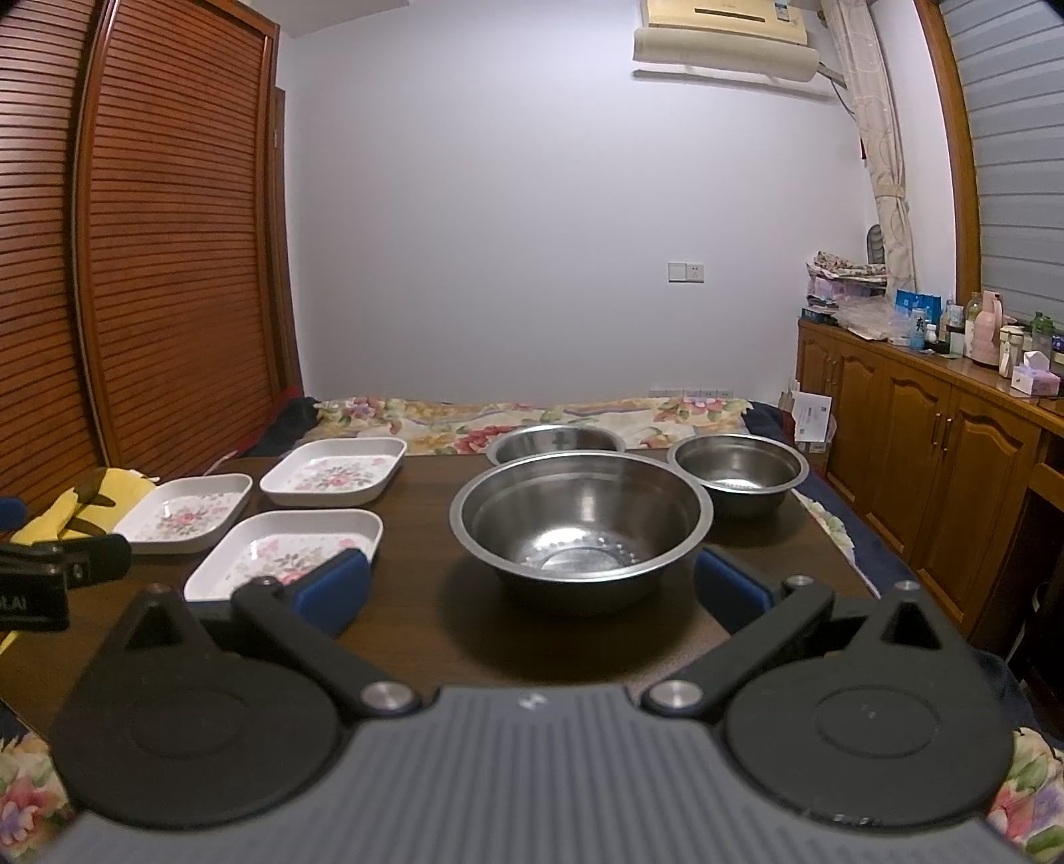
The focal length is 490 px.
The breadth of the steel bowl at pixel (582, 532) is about 5.8 in.
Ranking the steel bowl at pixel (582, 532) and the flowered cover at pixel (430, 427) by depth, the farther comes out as the flowered cover.
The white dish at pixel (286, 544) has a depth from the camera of 14.7 in.
